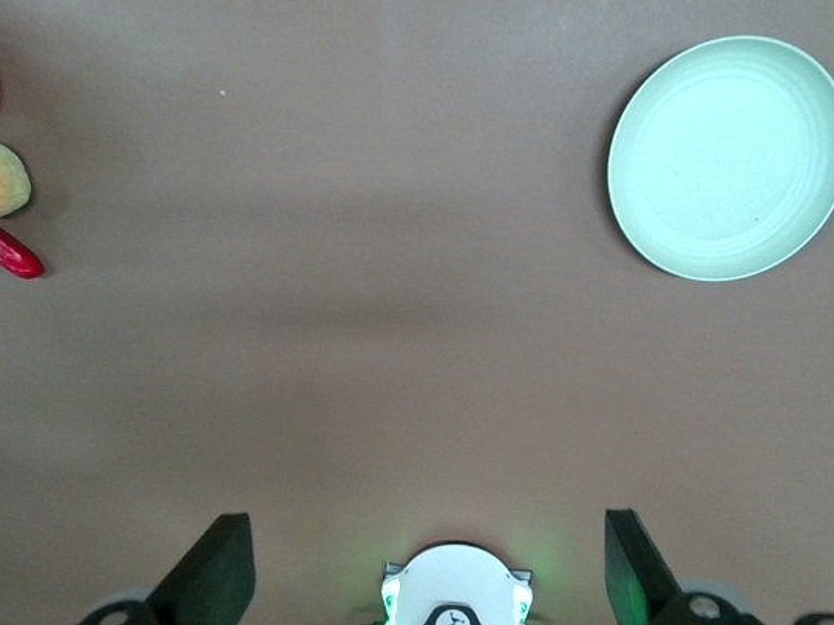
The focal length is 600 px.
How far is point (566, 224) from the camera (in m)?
0.601
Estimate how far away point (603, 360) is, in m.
0.646
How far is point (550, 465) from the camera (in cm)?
69.0
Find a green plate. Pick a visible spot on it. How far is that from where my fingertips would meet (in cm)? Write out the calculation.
Where the fingertips would meet: at (429, 522), depth ≈ 16.4 cm
Green plate: at (731, 152), depth ≈ 56.8 cm
Ahead = object depth - fingertip depth = 56.8 - 16.4 = 40.4 cm
Right of the fingertips ≈ 26.2 cm
Down from the fingertips ≈ -20.6 cm
Straight-line distance = sqrt(ahead^2 + right^2 + down^2) = sqrt(40.4^2 + 26.2^2 + (-20.6)^2) = 52.4 cm
